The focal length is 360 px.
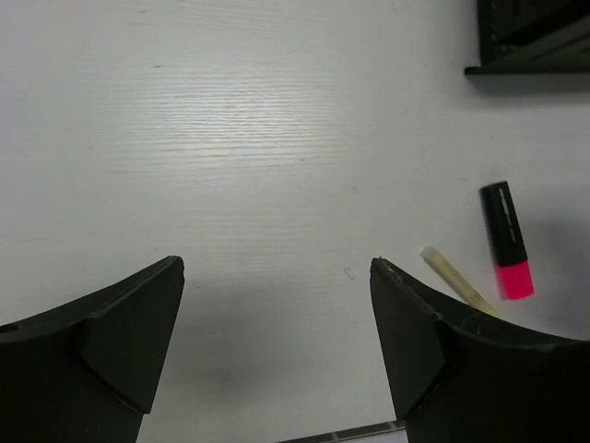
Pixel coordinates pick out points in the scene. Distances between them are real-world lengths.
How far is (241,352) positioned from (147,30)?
0.25m

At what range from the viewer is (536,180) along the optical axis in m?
0.33

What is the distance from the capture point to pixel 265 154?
27.6cm

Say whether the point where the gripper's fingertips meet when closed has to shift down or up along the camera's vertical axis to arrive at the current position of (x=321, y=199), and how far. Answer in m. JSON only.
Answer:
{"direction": "up", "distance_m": 0.037}

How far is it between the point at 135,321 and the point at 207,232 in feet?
0.56

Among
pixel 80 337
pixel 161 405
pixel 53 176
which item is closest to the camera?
pixel 80 337

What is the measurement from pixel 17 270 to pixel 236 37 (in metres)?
0.23

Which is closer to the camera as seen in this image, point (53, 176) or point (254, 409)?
point (53, 176)

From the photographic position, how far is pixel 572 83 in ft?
1.09

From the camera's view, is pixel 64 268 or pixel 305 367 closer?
pixel 64 268

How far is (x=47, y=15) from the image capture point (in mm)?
239

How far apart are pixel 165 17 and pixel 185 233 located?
155 mm

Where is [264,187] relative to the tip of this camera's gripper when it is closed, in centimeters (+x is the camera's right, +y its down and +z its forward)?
(-1.3, -4.5, 12.9)

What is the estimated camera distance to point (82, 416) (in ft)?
0.26

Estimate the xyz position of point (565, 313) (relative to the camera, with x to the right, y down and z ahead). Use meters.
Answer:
(0.271, 0.086, 0.350)

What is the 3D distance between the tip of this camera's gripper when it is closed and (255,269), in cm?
13.4

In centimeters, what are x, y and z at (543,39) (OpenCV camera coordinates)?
(17.2, -12.5, 24.1)

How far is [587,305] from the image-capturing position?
0.35m

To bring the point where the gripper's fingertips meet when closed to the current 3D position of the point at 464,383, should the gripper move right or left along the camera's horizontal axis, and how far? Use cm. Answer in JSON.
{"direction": "right", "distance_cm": 4.0}

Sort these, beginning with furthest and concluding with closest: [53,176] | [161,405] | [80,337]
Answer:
1. [161,405]
2. [53,176]
3. [80,337]

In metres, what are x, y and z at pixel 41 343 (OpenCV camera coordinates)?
(-0.045, 0.022, 0.065)

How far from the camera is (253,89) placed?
27.2 centimetres

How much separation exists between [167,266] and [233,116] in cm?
16.8

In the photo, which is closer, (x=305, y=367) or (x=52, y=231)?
(x=52, y=231)

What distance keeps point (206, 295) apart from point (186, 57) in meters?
0.17

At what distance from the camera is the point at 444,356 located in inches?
3.08

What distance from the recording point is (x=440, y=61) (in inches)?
11.95
